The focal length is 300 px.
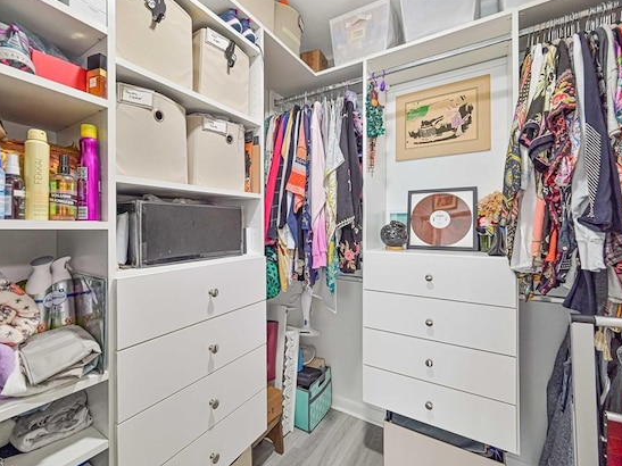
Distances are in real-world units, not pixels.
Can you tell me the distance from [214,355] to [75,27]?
1.07 meters

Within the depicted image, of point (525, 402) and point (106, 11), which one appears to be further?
point (525, 402)

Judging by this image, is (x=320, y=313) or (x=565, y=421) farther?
(x=320, y=313)

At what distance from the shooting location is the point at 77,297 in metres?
0.83

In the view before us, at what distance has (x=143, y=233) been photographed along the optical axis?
91 cm

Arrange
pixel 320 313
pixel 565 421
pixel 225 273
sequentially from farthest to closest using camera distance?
pixel 320 313 > pixel 565 421 > pixel 225 273

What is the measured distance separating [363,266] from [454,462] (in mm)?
978

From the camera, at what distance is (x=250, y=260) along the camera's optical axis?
4.10 feet

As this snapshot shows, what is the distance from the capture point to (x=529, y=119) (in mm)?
1185

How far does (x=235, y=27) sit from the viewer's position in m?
1.23

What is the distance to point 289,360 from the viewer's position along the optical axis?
1820 millimetres

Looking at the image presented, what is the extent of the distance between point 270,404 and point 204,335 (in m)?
0.76

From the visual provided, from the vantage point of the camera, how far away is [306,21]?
1.78m

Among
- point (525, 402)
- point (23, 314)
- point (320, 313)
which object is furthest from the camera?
point (320, 313)

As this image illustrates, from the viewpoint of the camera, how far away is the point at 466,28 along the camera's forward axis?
4.49 feet

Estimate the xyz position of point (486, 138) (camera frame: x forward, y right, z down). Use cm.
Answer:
(162, 89, -49)

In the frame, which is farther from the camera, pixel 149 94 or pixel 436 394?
pixel 436 394

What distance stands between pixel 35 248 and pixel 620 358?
193 centimetres

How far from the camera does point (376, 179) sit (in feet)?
5.68

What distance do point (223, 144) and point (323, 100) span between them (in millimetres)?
845

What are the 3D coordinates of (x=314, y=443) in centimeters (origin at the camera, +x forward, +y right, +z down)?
(174, 1, 122)

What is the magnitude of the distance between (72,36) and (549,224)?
66.7 inches

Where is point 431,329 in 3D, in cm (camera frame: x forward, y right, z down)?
(140, 54, 43)
